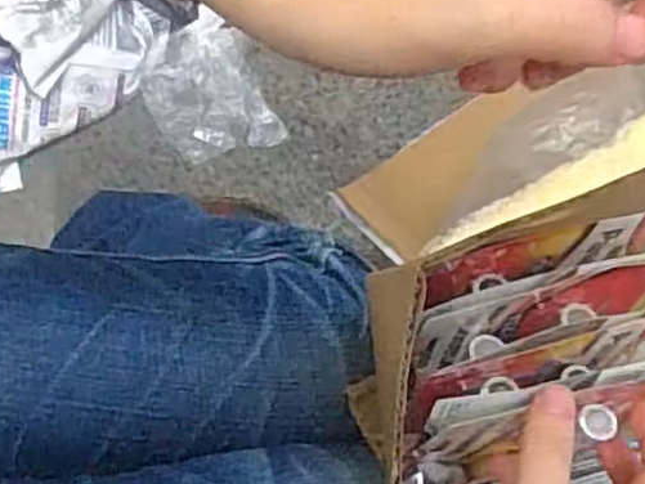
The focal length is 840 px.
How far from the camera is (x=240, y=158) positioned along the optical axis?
3.099ft

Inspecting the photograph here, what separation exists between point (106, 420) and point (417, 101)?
24.42 inches

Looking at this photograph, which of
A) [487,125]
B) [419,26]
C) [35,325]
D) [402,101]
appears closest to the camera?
[419,26]

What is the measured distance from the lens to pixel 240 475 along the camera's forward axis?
45.3 centimetres

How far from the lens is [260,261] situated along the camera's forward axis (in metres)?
0.50

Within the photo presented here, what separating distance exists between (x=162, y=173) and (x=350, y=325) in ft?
1.72

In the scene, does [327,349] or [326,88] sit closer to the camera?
[327,349]

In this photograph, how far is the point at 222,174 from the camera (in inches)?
37.28

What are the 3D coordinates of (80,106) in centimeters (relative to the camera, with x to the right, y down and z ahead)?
(-27.4, -15.3, 93.8)

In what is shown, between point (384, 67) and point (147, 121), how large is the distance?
0.76 m

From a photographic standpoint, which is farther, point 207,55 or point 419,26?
point 207,55

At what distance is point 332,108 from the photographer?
975 mm

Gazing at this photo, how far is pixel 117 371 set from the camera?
0.45 m

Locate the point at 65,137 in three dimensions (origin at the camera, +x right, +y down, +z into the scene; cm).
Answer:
(-29.3, -11.9, 94.1)

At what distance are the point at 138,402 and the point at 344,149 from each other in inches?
21.68

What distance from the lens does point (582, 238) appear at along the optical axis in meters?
0.36

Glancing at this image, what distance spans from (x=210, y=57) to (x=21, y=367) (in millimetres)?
609

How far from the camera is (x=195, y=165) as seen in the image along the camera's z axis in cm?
94.3

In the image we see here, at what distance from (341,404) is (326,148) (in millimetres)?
531

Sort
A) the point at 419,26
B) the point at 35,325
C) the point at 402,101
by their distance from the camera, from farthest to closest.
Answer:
the point at 402,101, the point at 35,325, the point at 419,26

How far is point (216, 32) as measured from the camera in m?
0.99

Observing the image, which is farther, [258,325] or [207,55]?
[207,55]

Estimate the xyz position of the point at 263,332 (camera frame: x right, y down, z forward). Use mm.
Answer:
(-33, 51, 467)
